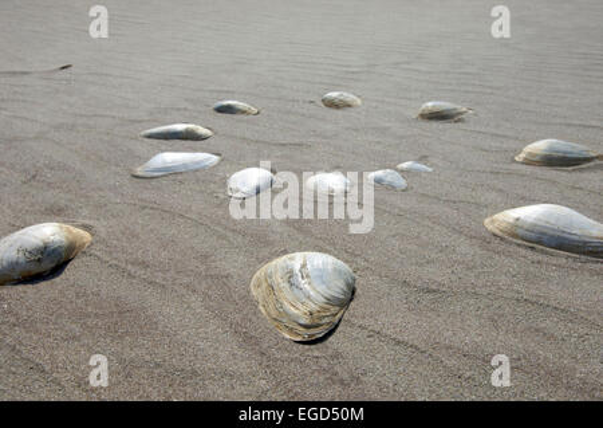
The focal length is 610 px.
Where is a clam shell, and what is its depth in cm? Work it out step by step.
Location: (303, 293)
Edges: (255, 298), (354, 289)
Apparent size = √((354 - 255)² + (298 - 289)²) = 99 px
True size ≈ 7.5 cm
Distance = focal length · true size / apparent size = 610 · 7.5 / 99 = 46.2 cm
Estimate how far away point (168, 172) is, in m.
0.651
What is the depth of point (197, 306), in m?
0.452
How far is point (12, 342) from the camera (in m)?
0.418
